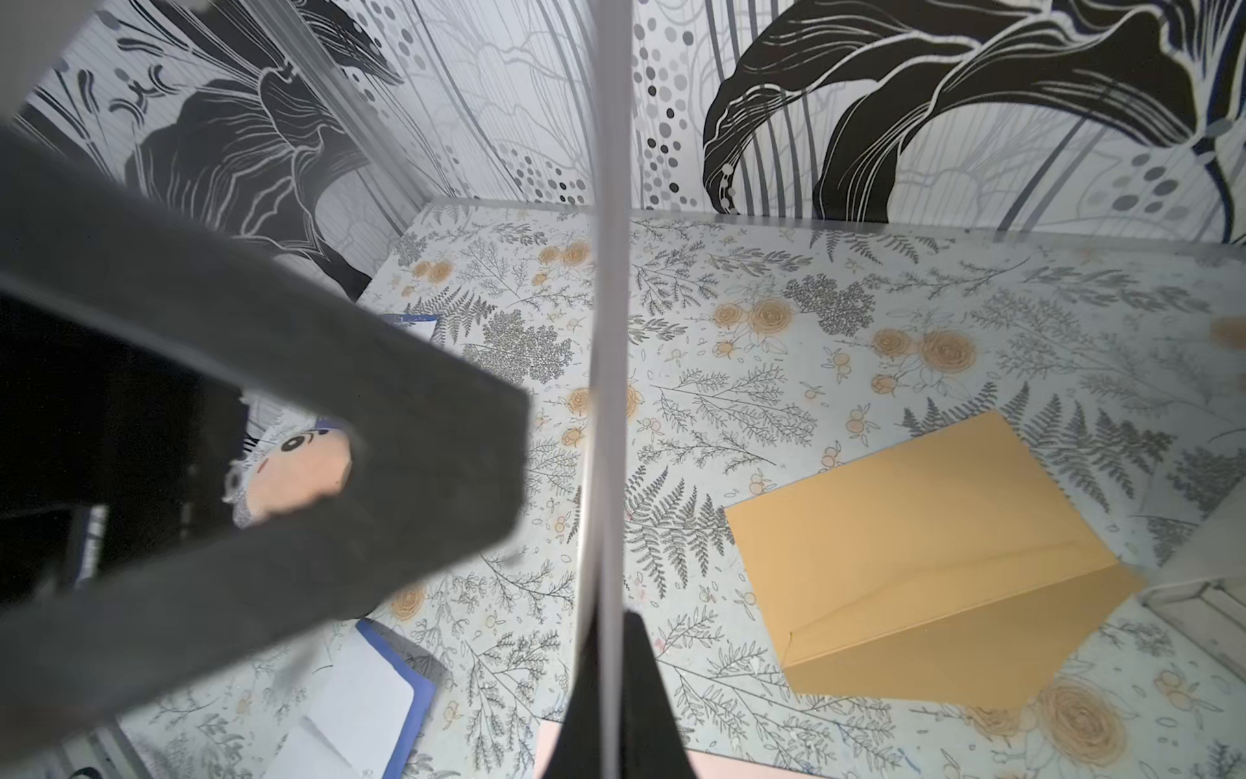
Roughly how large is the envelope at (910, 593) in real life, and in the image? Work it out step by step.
Real span ~ 21.9 cm
Endpoints: (774, 644), (1088, 527)
Apparent span = sqrt((1088 - 774)**2 + (644 - 527)**2) = 335 px
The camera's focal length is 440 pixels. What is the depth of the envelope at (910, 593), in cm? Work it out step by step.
Depth = focal length * real span / apparent span = 440 * 21.9 / 335 = 28.8 cm
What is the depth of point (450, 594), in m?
0.406
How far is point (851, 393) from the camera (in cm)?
37.5
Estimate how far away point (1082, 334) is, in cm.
34.0
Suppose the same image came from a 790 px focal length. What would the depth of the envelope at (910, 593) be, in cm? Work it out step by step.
Depth = focal length * real span / apparent span = 790 * 21.9 / 335 = 51.6 cm
